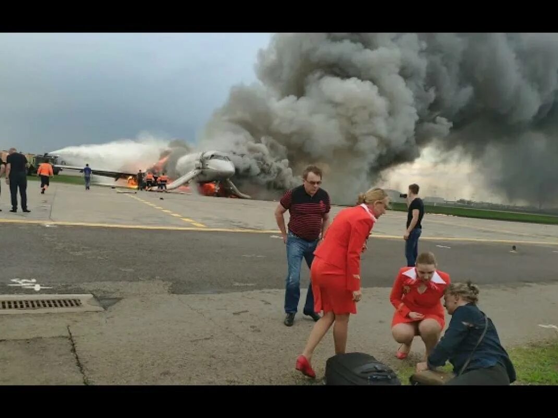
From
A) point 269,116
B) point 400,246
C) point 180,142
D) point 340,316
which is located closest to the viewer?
point 340,316

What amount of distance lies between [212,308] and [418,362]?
218 centimetres

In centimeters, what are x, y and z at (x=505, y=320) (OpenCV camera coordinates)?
(265, 131, 549)

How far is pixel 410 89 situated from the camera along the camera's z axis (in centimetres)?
4442

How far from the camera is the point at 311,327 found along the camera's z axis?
4663 mm

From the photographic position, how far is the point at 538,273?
9.45 metres

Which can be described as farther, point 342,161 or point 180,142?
point 180,142

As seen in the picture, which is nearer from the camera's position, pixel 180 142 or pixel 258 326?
pixel 258 326

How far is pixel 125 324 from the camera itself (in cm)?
422

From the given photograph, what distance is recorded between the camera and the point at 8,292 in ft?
16.6

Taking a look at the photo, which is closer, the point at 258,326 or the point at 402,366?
the point at 402,366

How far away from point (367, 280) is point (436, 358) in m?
4.34

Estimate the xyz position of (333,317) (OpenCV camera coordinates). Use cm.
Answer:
(40, 80, 348)

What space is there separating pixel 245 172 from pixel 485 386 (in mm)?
40101

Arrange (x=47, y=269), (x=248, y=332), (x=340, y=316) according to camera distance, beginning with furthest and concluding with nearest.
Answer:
(x=47, y=269)
(x=248, y=332)
(x=340, y=316)

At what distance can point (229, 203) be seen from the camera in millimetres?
24507

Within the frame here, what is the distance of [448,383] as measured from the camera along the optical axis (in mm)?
2683

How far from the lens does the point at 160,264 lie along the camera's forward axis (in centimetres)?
714

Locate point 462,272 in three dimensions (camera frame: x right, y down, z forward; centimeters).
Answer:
(343, 119, 879)

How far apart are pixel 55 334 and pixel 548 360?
4125mm

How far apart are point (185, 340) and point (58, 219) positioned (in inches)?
334

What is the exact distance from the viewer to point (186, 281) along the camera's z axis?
20.4ft

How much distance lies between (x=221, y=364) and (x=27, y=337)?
61.2 inches
